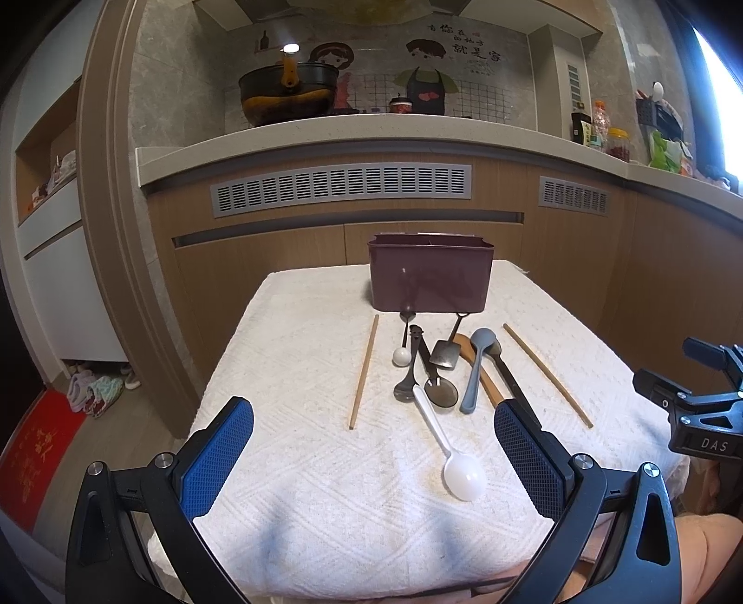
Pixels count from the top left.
Which way, left or right, should you tell someone standing in front of the camera and facing it to turn so the grey-blue spoon at [483, 338] is straight ahead?
Answer:
left
Of right or left, which half of the picture lacks the grey-blue spoon at [483, 338]?
Answer:
left
